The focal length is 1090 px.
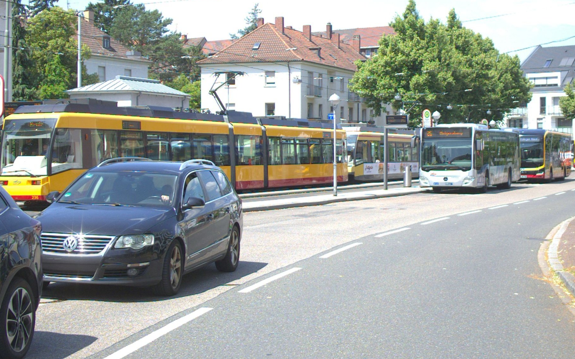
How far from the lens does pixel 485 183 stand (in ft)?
154

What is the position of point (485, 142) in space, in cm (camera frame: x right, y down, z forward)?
(857, -160, 4690)

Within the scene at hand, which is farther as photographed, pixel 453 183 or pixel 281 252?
pixel 453 183

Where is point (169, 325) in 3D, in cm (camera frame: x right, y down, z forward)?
(-106, 131, 979)

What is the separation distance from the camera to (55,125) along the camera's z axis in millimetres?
33201

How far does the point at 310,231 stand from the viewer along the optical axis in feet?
71.9

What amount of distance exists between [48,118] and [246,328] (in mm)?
24685

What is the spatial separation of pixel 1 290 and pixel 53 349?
4.17 ft

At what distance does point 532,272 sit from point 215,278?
4.60 m

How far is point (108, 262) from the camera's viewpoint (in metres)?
11.4

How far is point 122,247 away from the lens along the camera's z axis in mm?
11427

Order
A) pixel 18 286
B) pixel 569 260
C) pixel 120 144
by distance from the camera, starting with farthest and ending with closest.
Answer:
pixel 120 144
pixel 569 260
pixel 18 286

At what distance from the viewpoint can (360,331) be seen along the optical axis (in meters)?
9.71

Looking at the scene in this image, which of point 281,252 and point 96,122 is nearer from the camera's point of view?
point 281,252

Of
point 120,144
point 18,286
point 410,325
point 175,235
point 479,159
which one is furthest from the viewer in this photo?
point 479,159

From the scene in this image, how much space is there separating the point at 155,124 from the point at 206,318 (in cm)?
2753

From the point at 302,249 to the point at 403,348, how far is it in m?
9.35

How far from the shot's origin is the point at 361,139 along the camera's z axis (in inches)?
2427

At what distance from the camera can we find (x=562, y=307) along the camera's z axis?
11.7 m

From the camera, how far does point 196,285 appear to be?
13.0 metres

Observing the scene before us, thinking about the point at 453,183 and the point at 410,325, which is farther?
the point at 453,183

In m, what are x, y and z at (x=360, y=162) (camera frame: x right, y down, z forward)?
(4.07, -0.91, 60.29)

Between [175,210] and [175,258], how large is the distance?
72 cm
